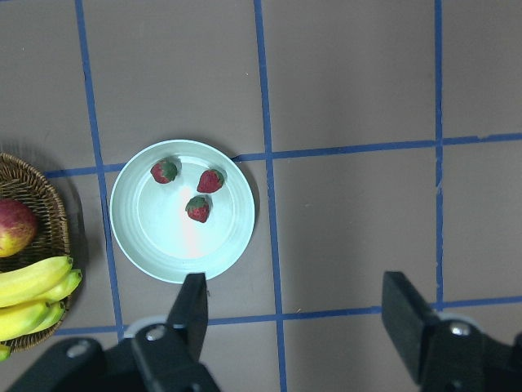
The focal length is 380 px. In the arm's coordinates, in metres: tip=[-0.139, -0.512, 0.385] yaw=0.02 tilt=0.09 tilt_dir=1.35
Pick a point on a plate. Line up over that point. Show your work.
Plate: pixel (169, 245)
Spot straight below the gripper: (276, 190)
Offset right in the picture ≈ -0.156 m
Offset up in the picture ≈ -0.075 m
Picture right, in the arm's axes = (cos(yaw), sin(yaw)) = (cos(0.02), sin(0.02)) = (1.000, 0.020)
Picture up, in the arm's axes = (-sin(yaw), cos(yaw)) = (-0.020, 1.000)
Move = offset right × picture right + offset up × picture up = -0.156 × (1.000, 0.020) + (-0.075) × (-0.020, 1.000) = (-0.154, -0.078) m
New position = tip + move = (-0.139, -0.512) + (-0.154, -0.078) = (-0.293, -0.590) m
Distance to move = √((-0.154)² + (-0.078)²) = 0.173 m
Lined up before the move (within 0.02 m)? 0.173 ≥ 0.02, so no
